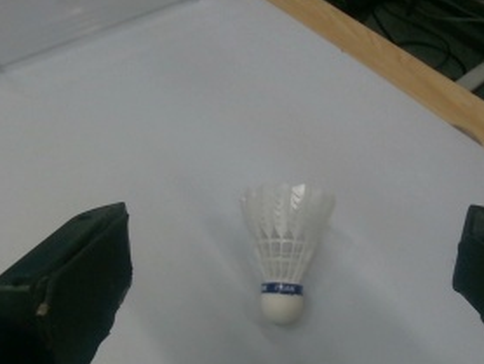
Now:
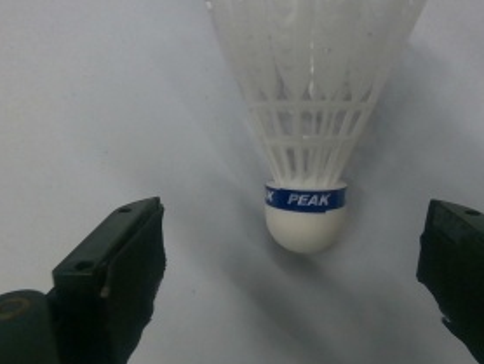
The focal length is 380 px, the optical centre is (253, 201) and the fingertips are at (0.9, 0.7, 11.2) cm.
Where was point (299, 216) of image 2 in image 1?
[280, 296]
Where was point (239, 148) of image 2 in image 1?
[246, 272]
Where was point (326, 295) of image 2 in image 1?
[291, 355]
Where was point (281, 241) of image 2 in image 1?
[267, 313]
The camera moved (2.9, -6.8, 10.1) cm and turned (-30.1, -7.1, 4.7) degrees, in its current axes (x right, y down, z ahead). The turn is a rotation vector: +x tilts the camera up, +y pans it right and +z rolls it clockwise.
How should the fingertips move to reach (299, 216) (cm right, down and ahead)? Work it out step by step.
In image 1: (280, 296)
Lens distortion: small
Without the rotation = (280, 296) rotated by (30.1, 7.1, -4.7) degrees = (329, 87)
Disparity in y = 87 - 216 = -129 px
Pixels from centre = 87 - 201 = -114 px
Depth = (focal length * move down - pixels from centre * move ahead) / disparity = (380 * (-6.8) - (-114) * 10.1) / (-129) = (-2584 - (-1151.4)) / (-129) = -1432.6 / (-129) = 11.1 cm
Right of the camera = (x - centre x) * depth / focal length = (299 - 253) * 11.1 / 380 = 1.3 cm
Down from the camera = (y - centre y) * depth / focal length = (216 - 201) * 11.1 / 380 = 0.4 cm
From the fingertips = (right, down, depth) - fingertips = (1.3, 0.4, 11.1) - (0.9, 0.7, 11.2) = (0.4, -0.3, -0.1) cm
Between the fingers? yes
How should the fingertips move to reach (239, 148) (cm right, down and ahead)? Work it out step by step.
In image 1: (246, 272)
Lens distortion: small
Without the rotation = (246, 272) rotated by (30.1, 7.1, -4.7) degrees = (293, 64)
Disparity in y = 64 - 148 = -84 px
Pixels from centre = 64 - 201 = -137 px
Depth = (focal length * move down - pixels from centre * move ahead) / disparity = (380 * (-6.8) - (-137) * 10.1) / (-84) = (-2584 - (-1383.7)) / (-84) = -1200.3 / (-84) = 14.3 cm
Right of the camera = (x - centre x) * depth / focal length = (239 - 253) * 14.3 / 380 = -0.5 cm
Down from the camera = (y - centre y) * depth / focal length = (148 - 201) * 14.3 / 380 = -2.0 cm
From the fingertips = (right, down, depth) - fingertips = (-0.5, -2.0, 14.3) - (0.9, 0.7, 11.2) = (-1.4, -2.7, 3.1) cm
Between the fingers? no
